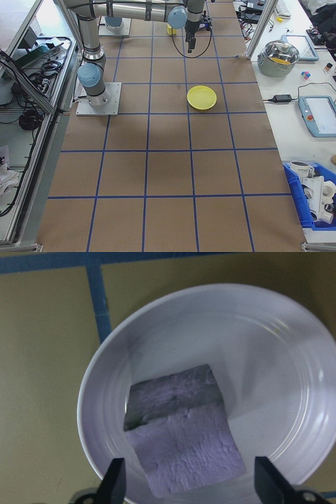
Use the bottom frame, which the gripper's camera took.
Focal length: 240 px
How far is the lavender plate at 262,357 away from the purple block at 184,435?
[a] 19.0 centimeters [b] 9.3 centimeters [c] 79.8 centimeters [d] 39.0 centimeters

b

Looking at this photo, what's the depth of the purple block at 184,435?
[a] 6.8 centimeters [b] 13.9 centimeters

b

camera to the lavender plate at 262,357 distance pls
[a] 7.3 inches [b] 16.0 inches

a

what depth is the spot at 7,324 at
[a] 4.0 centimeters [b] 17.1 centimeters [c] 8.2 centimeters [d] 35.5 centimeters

b

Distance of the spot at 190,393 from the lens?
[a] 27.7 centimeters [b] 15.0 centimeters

b

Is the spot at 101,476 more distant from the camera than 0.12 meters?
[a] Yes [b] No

a

